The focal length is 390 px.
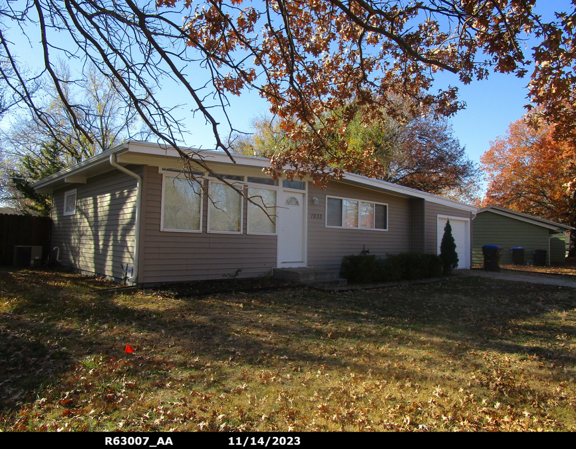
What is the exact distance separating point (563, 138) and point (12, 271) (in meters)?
13.5

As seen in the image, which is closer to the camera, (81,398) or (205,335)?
(81,398)

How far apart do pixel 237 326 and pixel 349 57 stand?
15.5 ft

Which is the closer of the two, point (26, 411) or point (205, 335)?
point (26, 411)

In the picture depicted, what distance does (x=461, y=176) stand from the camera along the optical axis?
26.1m

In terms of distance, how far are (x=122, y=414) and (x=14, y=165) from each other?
24.2 meters

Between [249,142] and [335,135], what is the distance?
19881mm

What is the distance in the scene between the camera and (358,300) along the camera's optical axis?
810cm

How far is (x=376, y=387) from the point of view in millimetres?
3621

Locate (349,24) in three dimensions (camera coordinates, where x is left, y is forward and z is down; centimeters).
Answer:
(-98, 621, -317)

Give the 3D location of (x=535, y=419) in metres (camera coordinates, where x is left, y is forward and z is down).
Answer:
(-1.92, 3.03, 1.51)

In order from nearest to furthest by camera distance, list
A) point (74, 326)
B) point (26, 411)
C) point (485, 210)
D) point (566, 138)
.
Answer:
point (26, 411)
point (566, 138)
point (74, 326)
point (485, 210)

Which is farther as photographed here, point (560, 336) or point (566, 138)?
point (560, 336)

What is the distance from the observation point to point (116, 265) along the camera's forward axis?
9305mm

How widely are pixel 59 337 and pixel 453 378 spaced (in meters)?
4.67

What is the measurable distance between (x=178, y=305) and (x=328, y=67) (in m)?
4.82

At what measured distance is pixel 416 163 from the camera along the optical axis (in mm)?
24953

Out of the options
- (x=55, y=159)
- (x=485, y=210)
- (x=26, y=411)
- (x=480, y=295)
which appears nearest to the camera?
(x=26, y=411)

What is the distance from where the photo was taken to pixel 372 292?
30.2 feet

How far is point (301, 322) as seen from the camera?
237 inches

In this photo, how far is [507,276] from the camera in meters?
13.4

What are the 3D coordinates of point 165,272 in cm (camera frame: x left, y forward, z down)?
(268, 859, 105)

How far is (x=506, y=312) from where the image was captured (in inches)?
287
